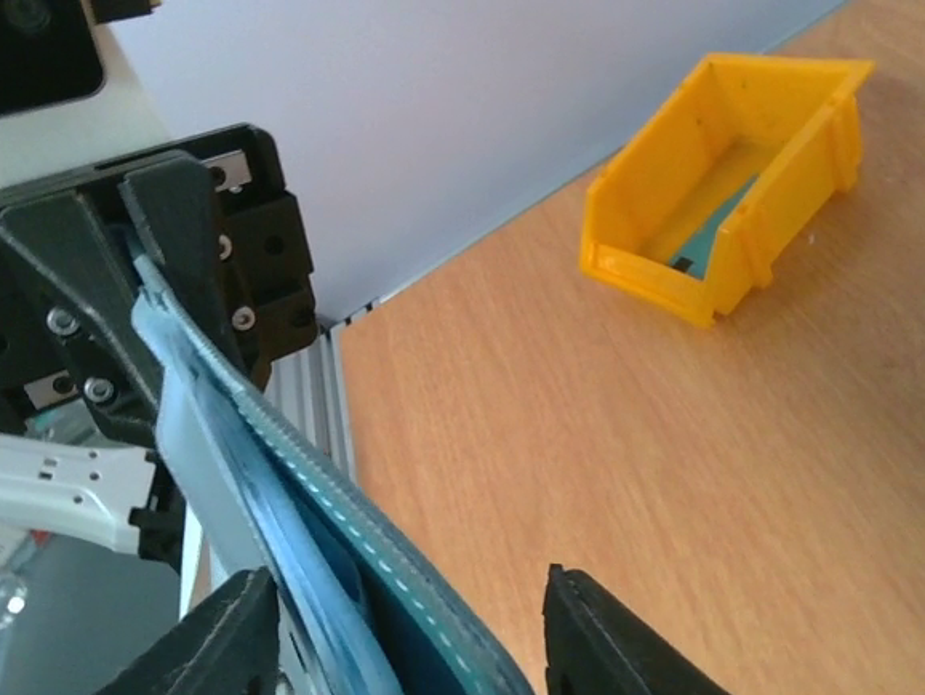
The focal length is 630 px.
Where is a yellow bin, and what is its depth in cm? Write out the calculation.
Pixel: (692, 212)
Endpoints: (660, 109), (800, 228)
Span in the image = sqrt((800 - 660)^2 + (228 - 109)^2) = 184 px
True span ≈ 13.1 cm
Depth = focal length * true span / span in the image = 630 * 13.1 / 184 = 44.9 cm
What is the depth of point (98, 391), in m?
0.163
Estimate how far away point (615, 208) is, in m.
0.472
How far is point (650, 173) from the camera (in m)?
0.475
